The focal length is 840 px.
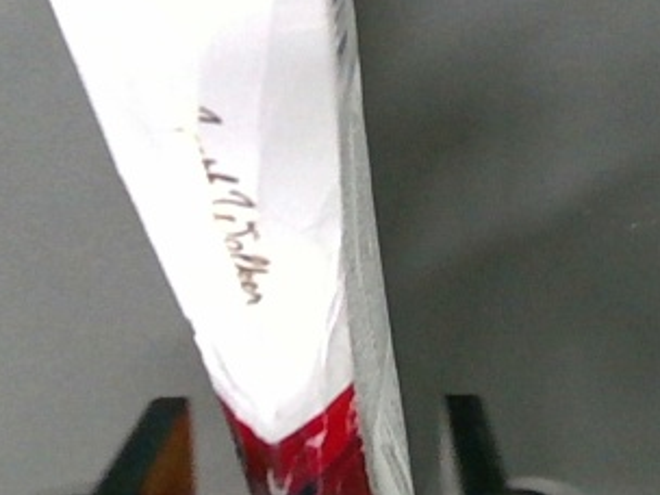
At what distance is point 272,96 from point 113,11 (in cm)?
2.4

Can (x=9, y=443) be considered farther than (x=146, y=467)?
Yes

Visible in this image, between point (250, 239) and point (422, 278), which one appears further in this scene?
point (422, 278)

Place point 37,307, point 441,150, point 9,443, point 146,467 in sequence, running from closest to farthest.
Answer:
point 146,467 < point 441,150 < point 37,307 < point 9,443

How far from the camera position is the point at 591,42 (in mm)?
212

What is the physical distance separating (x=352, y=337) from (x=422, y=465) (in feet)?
0.493

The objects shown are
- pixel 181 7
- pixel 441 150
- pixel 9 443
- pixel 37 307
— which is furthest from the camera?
pixel 9 443

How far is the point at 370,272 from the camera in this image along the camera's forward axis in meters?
0.219

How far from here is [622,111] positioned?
0.219 meters

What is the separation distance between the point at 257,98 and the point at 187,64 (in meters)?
0.010

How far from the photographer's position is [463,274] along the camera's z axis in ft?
0.796

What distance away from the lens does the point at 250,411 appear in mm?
133

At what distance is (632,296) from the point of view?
24.2 cm

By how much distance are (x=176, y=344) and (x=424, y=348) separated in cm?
7.4

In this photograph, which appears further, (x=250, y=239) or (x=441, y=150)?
(x=441, y=150)

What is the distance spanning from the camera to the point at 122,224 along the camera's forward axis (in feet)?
0.792

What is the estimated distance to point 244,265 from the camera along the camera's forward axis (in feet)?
0.413

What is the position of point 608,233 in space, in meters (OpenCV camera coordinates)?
(0.079, -0.004, 0.234)

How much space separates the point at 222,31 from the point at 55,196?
0.143 metres

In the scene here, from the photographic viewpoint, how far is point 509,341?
0.823 feet

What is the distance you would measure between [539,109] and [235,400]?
0.417 ft

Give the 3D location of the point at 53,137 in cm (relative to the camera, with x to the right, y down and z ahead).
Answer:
(-7.5, -3.0, 23.1)

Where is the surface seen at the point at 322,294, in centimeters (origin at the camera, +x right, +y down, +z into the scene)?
(-0.1, 0.7, 12.8)
